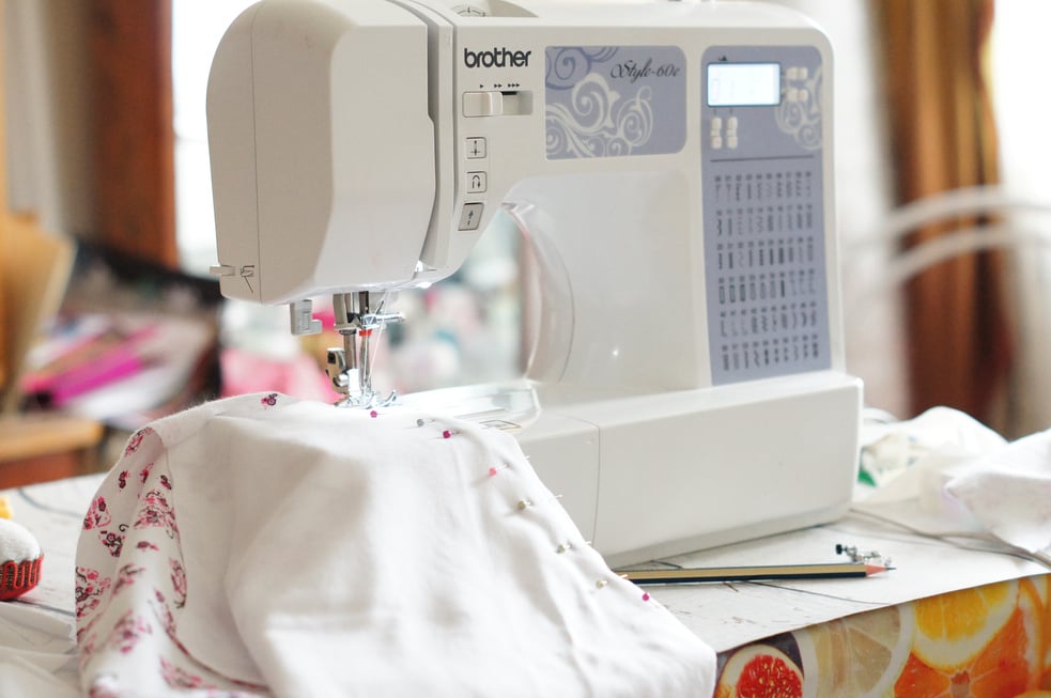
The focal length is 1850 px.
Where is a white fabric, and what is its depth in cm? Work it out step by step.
Pixel: (355, 565)
Edges: (86, 531), (710, 651)
Apparent span = sqrt((710 - 86)**2 + (651 - 531)**2) = 635 px
Real span ~ 28.8 cm
Distance = focal length * real span / apparent span = 1850 * 28.8 / 635 = 83.9 cm
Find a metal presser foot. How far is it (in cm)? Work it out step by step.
Pixel: (357, 350)
Edges: (356, 406), (358, 291)
Apparent span = sqrt((358 - 356)**2 + (406 - 291)**2) = 115 px
Real span ~ 6.0 cm
Distance = focal length * real span / apparent span = 1850 * 6.0 / 115 = 96.5 cm
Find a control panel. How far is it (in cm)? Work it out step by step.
Pixel: (762, 213)
Edges: (759, 49), (769, 376)
Apparent span = sqrt((769 - 759)**2 + (376 - 49)**2) = 327 px
Real span ~ 19.0 cm
Distance = focal length * real span / apparent span = 1850 * 19.0 / 327 = 107.5 cm
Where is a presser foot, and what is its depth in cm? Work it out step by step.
Pixel: (368, 401)
Edges: (334, 403), (397, 399)
Apparent span = sqrt((397 - 334)**2 + (403 - 399)**2) = 63 px
Real span ~ 3.3 cm
Distance = focal length * real span / apparent span = 1850 * 3.3 / 63 = 96.9 cm
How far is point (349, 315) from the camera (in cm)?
95.3
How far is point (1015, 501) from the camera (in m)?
1.027
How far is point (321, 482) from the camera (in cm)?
84.2
